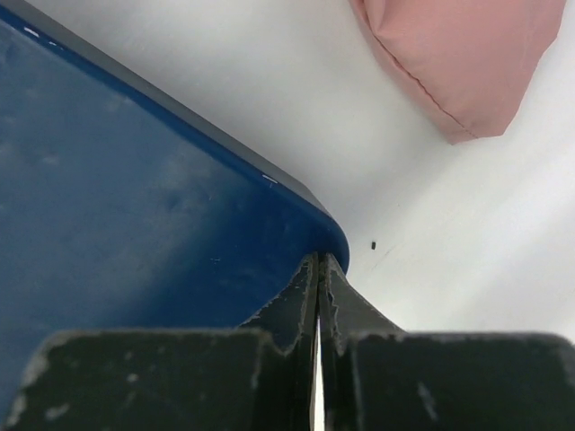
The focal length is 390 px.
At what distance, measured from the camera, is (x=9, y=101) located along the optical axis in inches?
4.71

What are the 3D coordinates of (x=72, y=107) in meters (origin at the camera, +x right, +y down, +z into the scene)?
(-0.064, -0.032, 0.121)

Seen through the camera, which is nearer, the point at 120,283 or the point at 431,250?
the point at 120,283

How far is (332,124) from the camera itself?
0.658ft

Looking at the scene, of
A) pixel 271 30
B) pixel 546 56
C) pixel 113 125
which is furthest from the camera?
pixel 546 56

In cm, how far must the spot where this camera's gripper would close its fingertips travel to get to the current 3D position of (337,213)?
7.1

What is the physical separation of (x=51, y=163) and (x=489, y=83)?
18.0cm

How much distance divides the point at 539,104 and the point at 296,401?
0.765 ft

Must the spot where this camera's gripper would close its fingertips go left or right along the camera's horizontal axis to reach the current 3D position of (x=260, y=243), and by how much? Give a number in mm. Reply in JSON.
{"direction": "left", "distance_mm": 22}

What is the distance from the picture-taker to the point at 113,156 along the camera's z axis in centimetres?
12.7

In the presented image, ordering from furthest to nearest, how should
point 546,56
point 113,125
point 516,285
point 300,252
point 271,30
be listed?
point 516,285
point 546,56
point 271,30
point 300,252
point 113,125

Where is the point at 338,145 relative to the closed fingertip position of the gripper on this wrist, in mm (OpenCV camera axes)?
(15, -54, 55)

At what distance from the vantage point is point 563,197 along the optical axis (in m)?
0.235

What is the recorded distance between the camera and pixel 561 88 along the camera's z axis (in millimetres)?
213

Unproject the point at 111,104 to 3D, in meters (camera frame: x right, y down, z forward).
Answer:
(-0.053, -0.034, 0.122)

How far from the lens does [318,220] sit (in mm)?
142

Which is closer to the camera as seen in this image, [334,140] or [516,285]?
[334,140]

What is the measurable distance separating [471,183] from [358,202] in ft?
0.233

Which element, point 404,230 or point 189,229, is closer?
point 189,229

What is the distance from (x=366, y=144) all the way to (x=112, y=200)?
128mm

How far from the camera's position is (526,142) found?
8.63 inches

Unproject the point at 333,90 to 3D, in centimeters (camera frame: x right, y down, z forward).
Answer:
(2.4, -6.4, 19.6)

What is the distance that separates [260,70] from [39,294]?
0.427ft

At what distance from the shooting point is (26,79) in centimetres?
11.8

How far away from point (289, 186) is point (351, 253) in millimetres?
89

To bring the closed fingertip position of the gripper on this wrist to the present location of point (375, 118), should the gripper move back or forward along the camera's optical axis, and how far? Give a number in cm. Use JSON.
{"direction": "forward", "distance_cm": 5.4}

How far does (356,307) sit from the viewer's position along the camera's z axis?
0.090 metres
